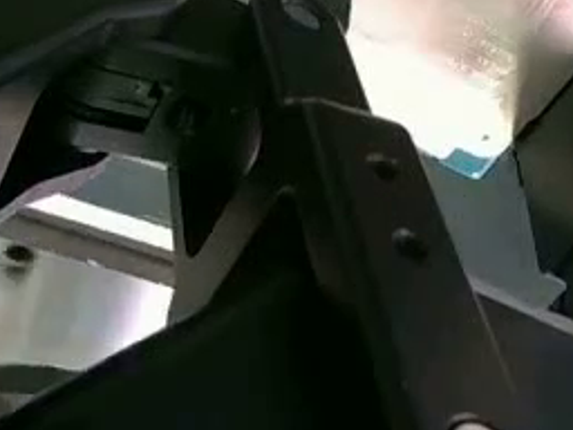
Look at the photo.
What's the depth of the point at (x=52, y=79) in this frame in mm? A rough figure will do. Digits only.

93

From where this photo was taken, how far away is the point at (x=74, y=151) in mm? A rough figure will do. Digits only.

105

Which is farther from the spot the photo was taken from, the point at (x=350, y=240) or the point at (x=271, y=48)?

point at (x=271, y=48)

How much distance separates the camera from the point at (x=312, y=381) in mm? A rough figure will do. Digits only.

72

